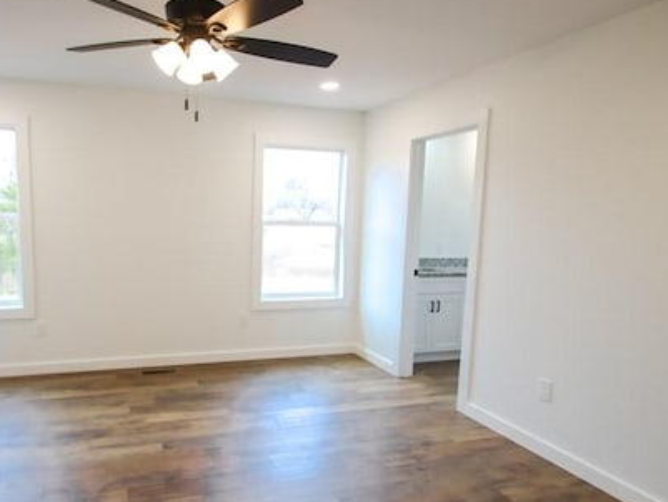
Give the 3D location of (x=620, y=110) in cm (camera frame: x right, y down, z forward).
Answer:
(144, -70, 275)

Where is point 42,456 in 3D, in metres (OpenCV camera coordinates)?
(-1.69, 1.19, 2.61)

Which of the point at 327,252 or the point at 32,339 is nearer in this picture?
the point at 32,339

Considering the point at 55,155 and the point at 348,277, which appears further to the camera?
the point at 348,277

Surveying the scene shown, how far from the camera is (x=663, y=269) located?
8.35ft

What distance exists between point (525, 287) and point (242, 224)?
2527 mm

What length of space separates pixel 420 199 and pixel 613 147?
1.83 meters

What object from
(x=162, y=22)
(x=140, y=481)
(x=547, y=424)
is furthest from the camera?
(x=547, y=424)

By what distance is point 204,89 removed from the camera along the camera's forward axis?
4161mm

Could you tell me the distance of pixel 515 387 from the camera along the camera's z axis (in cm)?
333

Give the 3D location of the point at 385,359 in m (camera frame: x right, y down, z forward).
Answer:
(0.47, 1.04, 4.71)

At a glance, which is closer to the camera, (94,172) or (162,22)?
(162,22)

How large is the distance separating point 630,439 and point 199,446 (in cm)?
235

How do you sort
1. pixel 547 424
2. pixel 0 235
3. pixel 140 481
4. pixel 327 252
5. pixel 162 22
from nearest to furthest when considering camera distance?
pixel 162 22 < pixel 140 481 < pixel 547 424 < pixel 0 235 < pixel 327 252

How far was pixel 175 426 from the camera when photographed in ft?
10.3

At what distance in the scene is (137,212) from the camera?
13.8 feet

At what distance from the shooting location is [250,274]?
469 cm

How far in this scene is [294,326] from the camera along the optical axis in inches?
194

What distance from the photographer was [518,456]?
10.2 ft

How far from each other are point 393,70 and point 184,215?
215cm

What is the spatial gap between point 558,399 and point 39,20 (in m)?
3.65

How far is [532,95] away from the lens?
322cm

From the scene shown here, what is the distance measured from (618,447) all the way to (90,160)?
13.7 ft
